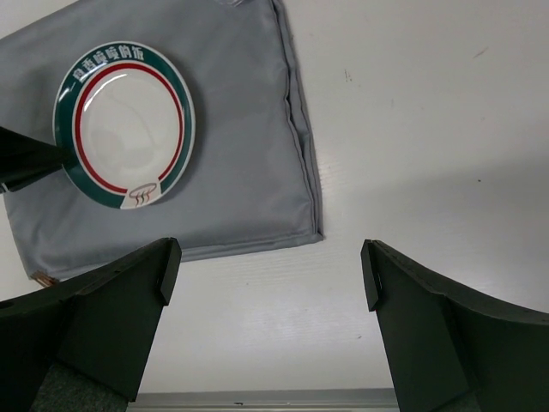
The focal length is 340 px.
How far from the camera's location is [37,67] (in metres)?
0.458

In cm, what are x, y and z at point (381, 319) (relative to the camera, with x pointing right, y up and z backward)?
(3.9, -4.5, -13.0)

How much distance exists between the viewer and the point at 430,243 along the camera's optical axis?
33.8 centimetres

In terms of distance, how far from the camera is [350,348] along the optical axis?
0.374 metres

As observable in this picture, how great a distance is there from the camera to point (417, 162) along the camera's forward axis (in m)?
0.334

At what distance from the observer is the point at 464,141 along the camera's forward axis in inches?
12.55

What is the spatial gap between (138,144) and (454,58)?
0.366 metres

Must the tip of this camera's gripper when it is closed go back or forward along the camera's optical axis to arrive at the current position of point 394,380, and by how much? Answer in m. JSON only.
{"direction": "back", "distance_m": 0.035}

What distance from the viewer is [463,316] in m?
0.071

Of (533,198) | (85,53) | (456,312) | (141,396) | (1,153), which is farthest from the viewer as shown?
(141,396)

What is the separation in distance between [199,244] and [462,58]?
1.127ft

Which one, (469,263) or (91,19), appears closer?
(469,263)

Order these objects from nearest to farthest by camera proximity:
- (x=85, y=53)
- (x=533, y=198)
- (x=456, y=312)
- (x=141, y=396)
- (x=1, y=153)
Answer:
1. (x=456, y=312)
2. (x=533, y=198)
3. (x=1, y=153)
4. (x=85, y=53)
5. (x=141, y=396)

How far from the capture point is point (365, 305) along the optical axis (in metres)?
0.364

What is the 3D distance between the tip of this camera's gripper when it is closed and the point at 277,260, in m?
0.245

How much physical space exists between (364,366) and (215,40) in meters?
0.403

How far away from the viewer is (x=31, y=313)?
6.9cm

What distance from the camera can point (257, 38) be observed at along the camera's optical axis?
14.39 inches

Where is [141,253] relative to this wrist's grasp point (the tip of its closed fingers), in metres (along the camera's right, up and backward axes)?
(-0.045, 0.001, 0.028)

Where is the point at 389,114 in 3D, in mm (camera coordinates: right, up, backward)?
(107, 89, -337)

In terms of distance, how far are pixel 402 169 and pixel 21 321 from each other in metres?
0.328

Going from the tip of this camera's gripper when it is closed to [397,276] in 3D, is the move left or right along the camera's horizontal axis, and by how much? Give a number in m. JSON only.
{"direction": "right", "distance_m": 0.044}

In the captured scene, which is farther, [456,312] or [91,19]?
[91,19]

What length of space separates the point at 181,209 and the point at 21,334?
0.360 meters

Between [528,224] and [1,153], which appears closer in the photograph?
[528,224]

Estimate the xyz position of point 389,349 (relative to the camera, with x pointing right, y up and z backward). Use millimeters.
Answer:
(38, -53, -120)

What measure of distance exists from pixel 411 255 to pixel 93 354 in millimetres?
315
